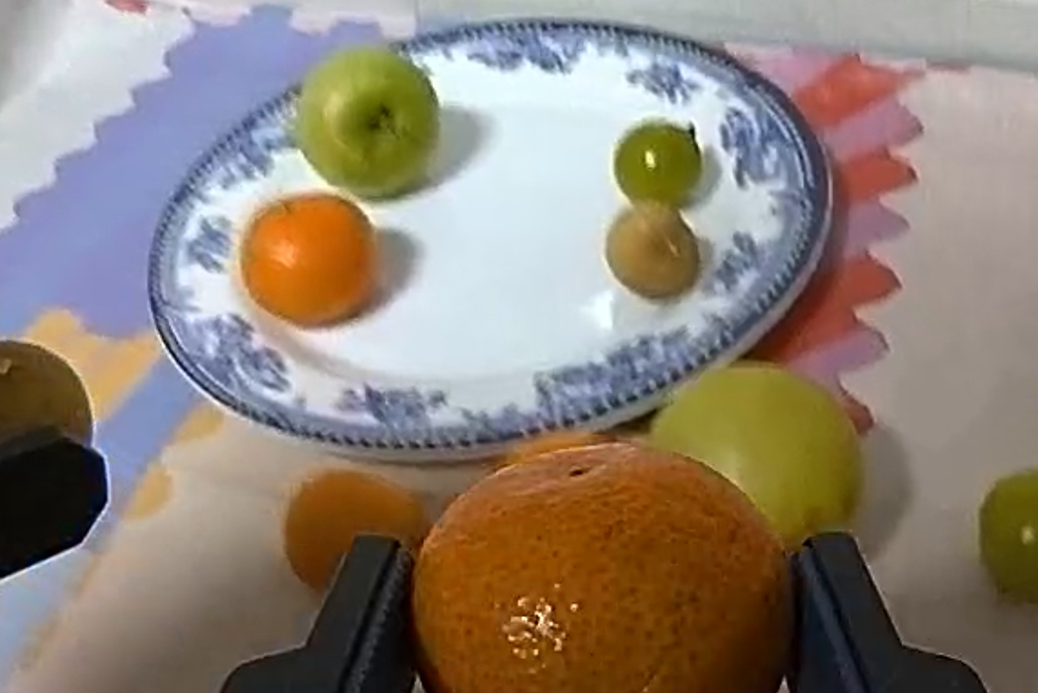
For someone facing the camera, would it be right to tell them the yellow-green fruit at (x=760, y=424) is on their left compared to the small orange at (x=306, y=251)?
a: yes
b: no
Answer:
a
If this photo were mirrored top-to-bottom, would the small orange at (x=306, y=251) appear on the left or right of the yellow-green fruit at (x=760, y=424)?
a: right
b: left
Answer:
b
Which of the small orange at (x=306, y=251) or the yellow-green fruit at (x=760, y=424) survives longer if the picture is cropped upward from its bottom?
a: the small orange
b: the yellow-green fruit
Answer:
a
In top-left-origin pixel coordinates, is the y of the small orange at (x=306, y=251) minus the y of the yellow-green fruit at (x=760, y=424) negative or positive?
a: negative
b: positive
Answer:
a
